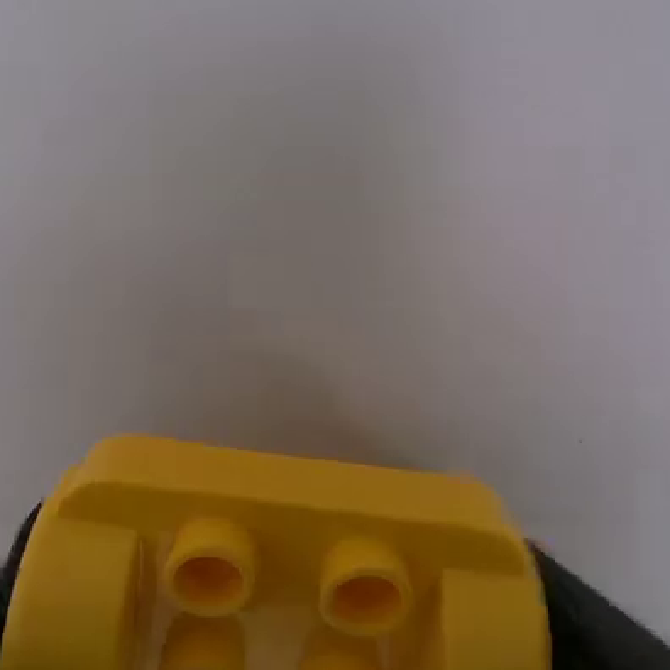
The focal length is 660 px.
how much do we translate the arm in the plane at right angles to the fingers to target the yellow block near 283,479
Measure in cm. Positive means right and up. 0.1, 2.5
